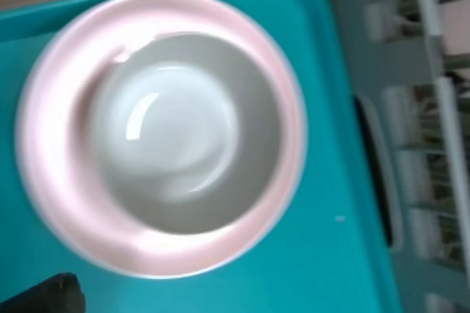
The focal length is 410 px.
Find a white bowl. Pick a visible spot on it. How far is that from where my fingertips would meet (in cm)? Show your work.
Where the fingertips would meet: pixel (275, 295), depth ≈ 9.5 cm
White bowl: pixel (162, 120), depth ≈ 27.8 cm
Ahead = object depth − fingertip depth = 27.8 − 9.5 = 18.3 cm
Right of the fingertips ≈ -7.9 cm
Down from the fingertips ≈ -5.5 cm
Distance = √(ahead² + right² + down²) = √(18.3² + (-7.9)² + (-5.5)²) = 20.7 cm
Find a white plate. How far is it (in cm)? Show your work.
Location: (126, 245)
Edges: (16, 134), (306, 134)
Apparent span = 306 − 16 = 290 px
Actual span ≈ 19.0 cm
Distance = focal length × actual span / apparent span = 410 × 19.0 / 290 = 26.9 cm
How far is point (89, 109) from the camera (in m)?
0.25
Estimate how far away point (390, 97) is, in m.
0.32
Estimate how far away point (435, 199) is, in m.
0.33
